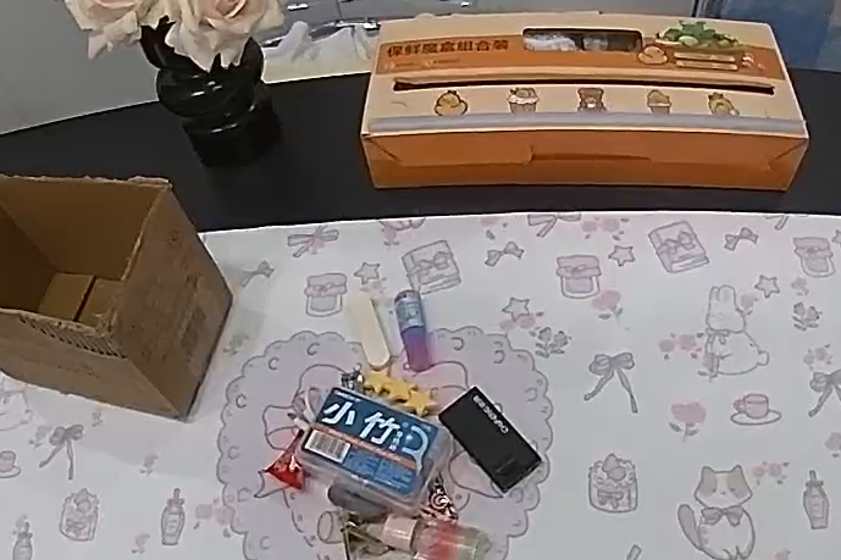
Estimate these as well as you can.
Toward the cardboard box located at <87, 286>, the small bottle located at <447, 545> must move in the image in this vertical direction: up.
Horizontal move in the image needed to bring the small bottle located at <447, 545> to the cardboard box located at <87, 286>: left.
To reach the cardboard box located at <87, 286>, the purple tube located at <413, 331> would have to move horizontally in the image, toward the left.
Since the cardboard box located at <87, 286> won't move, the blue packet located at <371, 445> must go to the left in the image to meet it.
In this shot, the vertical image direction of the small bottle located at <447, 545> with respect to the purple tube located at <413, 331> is down.
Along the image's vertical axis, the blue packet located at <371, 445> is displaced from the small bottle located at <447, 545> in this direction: up.
